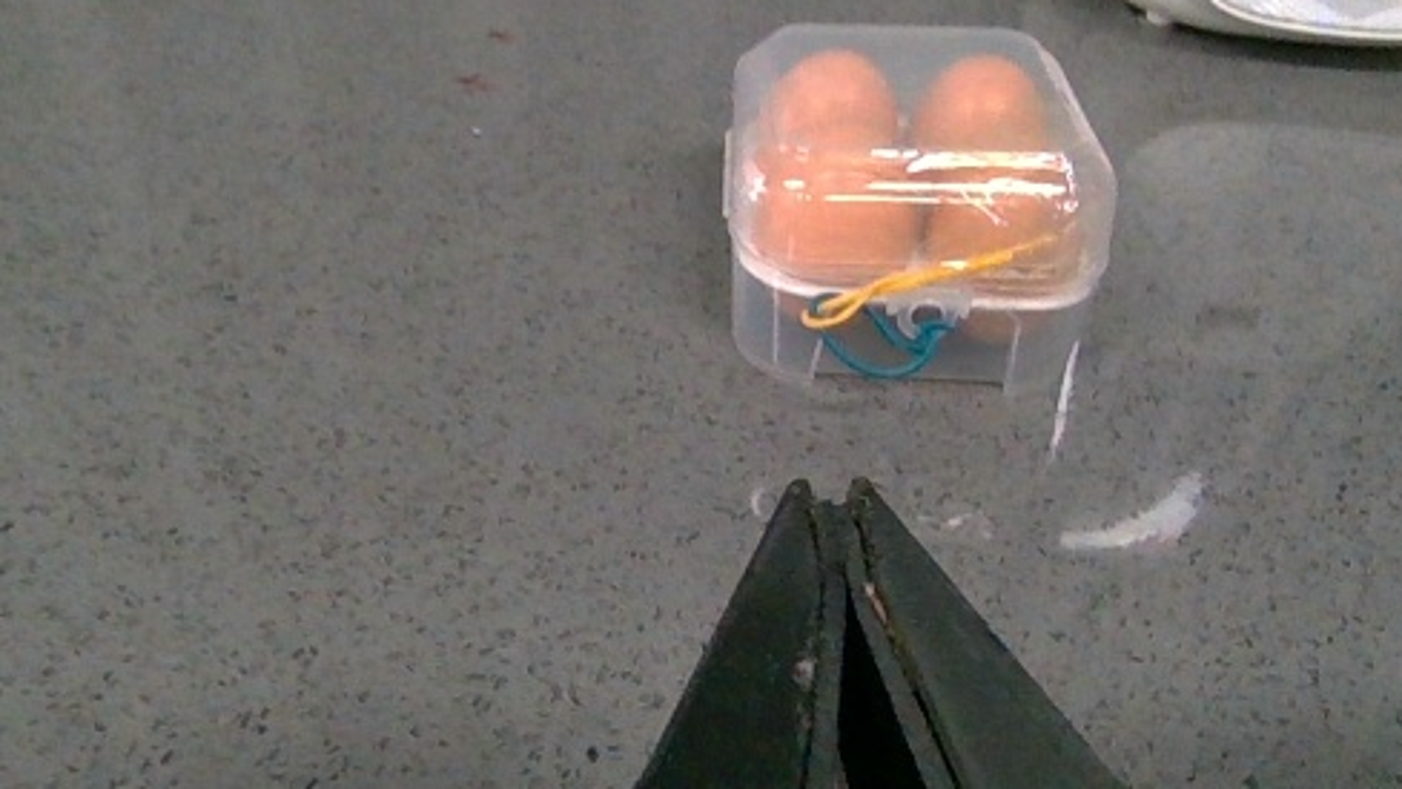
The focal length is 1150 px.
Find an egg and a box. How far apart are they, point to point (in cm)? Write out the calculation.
Egg: at (835, 98), depth ≈ 32.7 cm
Box: at (918, 176), depth ≈ 29.9 cm
Offset in the image plane ≈ 3.1 cm
Depth offset = 32.7 - 29.9 = 2.8 cm
Total distance = √(offset in the image plane² + depth offset²) = √(3.1² + 2.8²) = 4.2 cm
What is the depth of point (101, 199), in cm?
37.1
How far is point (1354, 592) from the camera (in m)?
0.260
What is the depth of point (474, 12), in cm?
51.6
